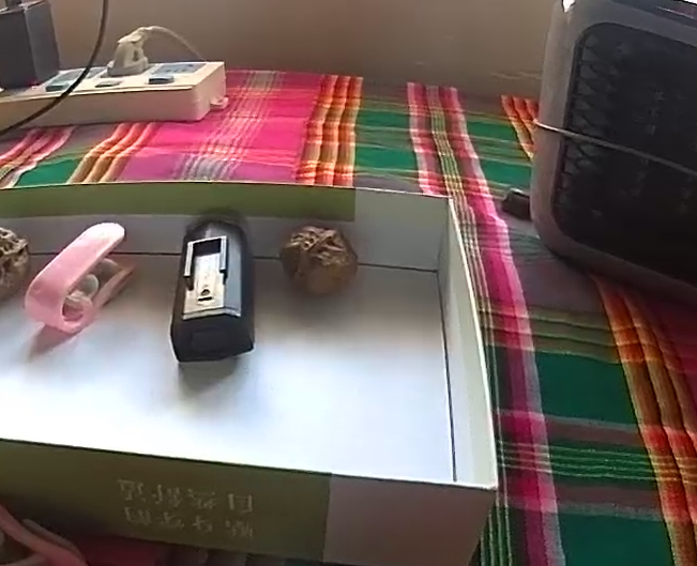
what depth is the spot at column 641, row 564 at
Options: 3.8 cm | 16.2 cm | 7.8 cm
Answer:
16.2 cm
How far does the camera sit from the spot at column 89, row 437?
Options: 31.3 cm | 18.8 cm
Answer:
18.8 cm
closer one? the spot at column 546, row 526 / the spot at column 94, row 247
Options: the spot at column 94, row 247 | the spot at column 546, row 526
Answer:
the spot at column 546, row 526
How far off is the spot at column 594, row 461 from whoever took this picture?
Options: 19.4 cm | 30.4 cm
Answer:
19.4 cm
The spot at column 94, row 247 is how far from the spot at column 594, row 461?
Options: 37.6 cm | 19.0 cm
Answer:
19.0 cm
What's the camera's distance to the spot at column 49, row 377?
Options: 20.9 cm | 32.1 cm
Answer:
20.9 cm
